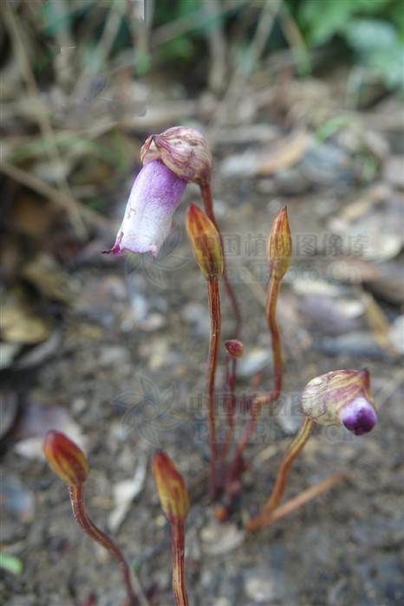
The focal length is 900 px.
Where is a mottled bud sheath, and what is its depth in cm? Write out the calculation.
Location: (341, 400)
Opposite edges: (303, 390), (375, 411)
Size in the image = √((375 - 303)² + (411 - 390)²) = 75 px
Physical size ≈ 2.2 cm
Depth = focal length × physical size / size in the image = 900 × 2.2 / 75 = 26.4 cm
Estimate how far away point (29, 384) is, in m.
0.418
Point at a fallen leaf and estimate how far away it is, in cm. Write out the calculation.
Location: (127, 494)
Opposite edges: (109, 529), (146, 457)
Size in the image = √((146 - 109)² + (529 - 457)²) = 81 px
Physical size ≈ 3.3 cm
Depth = focal length × physical size / size in the image = 900 × 3.3 / 81 = 36.7 cm
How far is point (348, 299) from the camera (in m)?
0.471
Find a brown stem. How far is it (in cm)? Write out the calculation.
Location: (211, 370)
Opposite edges: (213, 277), (213, 495)
Size in the image = 495 - 277 = 218 px
Physical size ≈ 6.9 cm
Depth = focal length × physical size / size in the image = 900 × 6.9 / 218 = 28.5 cm
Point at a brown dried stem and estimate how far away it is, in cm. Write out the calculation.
Location: (282, 476)
Opposite edges: (254, 530), (310, 419)
Size in the image = √((310 - 254)² + (530 - 419)²) = 124 px
Physical size ≈ 4.4 cm
Depth = focal length × physical size / size in the image = 900 × 4.4 / 124 = 31.9 cm
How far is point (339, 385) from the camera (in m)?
0.264
